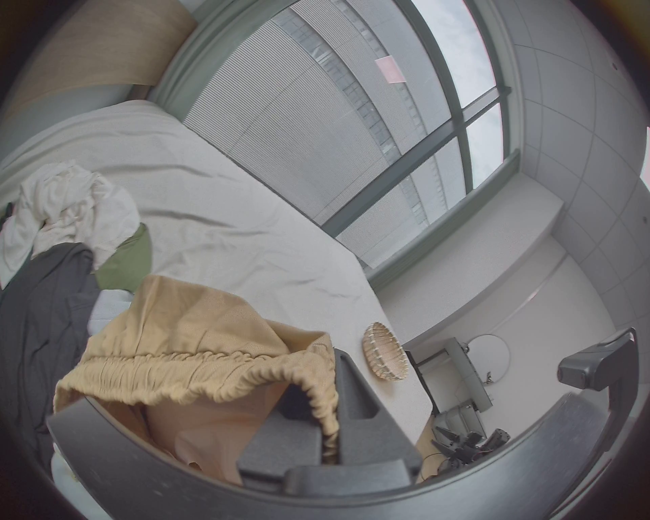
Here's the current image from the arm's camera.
### Compute the depth difference, the surface at (397, 287) minus the surface at (349, 191). I need it in centimeters.
63

### Give the 3D distance separating the surface at (422, 121) and the surface at (297, 209). I need it in centimeters.
128

### What's the distance from my viewpoint to the surface at (381, 349) (centimeters)?
77

### If you measured from the camera, would the surface at (273, 256) or the surface at (422, 121) be closer?
surface at (273, 256)

### Okay, the surface at (394, 286) versus the surface at (297, 209): which one's closer to the camera?
surface at (297, 209)

### If I drew a straight line from the surface at (273, 256) to the surface at (349, 191), how long would it be (centimeters)?
105

